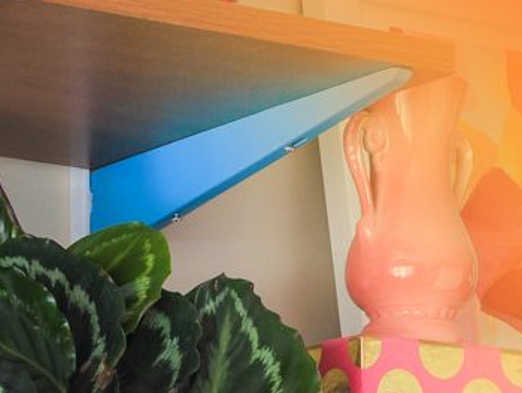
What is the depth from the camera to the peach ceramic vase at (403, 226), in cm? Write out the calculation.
Edges: (412, 84), (416, 340)
Actual size across the line of sight ≈ 15.0 cm
Size in pixels = √((416 − 412)² + (340 − 84)²) = 256 px
Focal length ≈ 3200 px
Depth = focal length × actual size / size in pixels = 3200 × 15.0 / 256 = 187.5 cm
